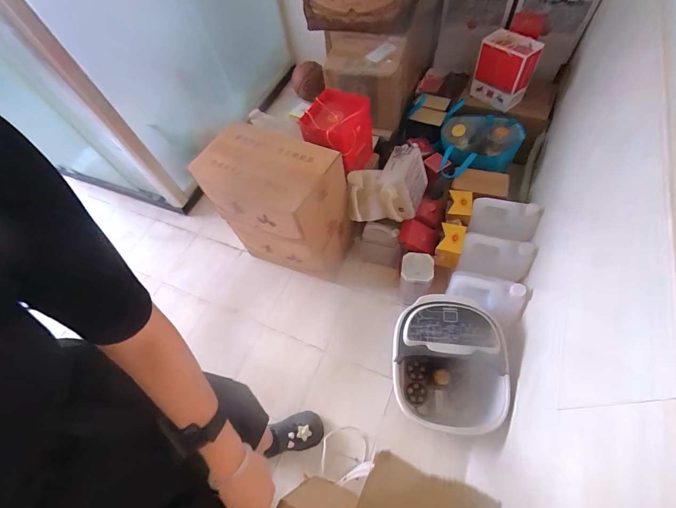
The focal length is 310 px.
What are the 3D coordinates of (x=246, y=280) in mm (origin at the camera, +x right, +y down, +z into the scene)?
(-428, 125, 1456)

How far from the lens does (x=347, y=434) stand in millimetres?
1092

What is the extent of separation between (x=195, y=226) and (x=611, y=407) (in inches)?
67.73

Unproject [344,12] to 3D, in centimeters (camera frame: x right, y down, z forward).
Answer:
(2.8, -100.5, 130.1)

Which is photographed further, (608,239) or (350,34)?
(350,34)

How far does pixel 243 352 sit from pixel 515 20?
183.6cm

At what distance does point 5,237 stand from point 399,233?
111.4 cm

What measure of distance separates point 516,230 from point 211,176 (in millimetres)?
1097

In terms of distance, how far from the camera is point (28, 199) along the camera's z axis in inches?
8.93

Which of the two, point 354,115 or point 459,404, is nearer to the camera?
point 459,404

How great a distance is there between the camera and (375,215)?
117.3cm

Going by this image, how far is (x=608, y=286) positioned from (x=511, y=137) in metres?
0.755

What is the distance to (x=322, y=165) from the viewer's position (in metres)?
1.010

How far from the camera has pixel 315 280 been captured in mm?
1397

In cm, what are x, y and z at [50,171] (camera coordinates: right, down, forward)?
(-20.6, -5.9, 22.4)

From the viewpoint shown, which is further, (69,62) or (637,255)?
(69,62)

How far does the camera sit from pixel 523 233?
3.761 ft

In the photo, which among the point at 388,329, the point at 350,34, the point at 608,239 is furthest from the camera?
the point at 350,34

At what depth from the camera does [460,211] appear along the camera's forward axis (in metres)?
1.205

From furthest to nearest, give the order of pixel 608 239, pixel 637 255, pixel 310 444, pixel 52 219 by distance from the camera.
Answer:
pixel 310 444, pixel 608 239, pixel 637 255, pixel 52 219

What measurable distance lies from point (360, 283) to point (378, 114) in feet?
2.438

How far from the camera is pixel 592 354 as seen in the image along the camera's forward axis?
2.620ft

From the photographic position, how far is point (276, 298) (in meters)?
1.411
